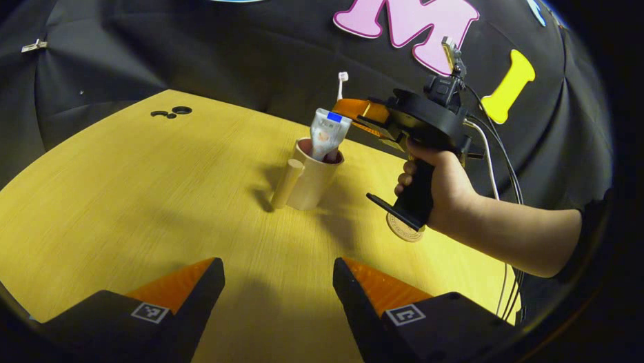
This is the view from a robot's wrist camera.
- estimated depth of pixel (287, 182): 281 mm
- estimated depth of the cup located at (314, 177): 312 mm
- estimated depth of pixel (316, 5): 336 mm
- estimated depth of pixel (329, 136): 288 mm
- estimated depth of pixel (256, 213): 306 mm
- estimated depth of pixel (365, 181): 502 mm
